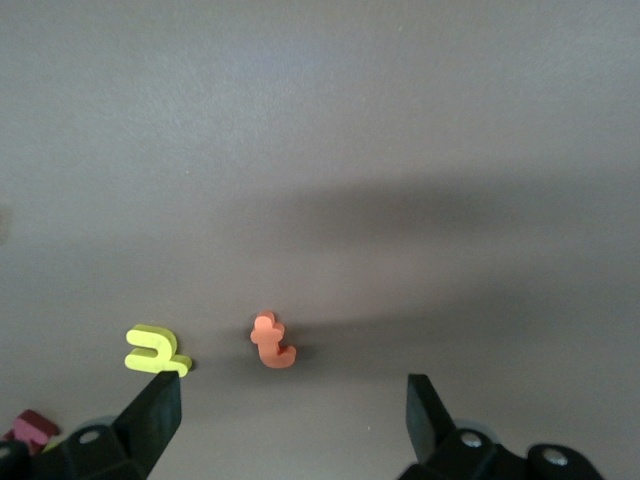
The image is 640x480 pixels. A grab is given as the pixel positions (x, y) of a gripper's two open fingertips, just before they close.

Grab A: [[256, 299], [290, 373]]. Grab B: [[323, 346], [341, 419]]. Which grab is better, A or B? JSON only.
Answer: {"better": "A", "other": "misses"}

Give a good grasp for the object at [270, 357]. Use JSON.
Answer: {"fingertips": [[239, 350], [305, 325]]}

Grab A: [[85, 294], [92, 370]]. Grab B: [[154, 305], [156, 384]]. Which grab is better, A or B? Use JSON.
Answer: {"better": "B", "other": "misses"}

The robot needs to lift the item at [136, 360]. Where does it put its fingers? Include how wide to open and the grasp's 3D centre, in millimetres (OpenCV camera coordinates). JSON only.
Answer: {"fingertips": [[159, 307], [162, 382]], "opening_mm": 45, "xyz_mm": [-88, 57, 209]}

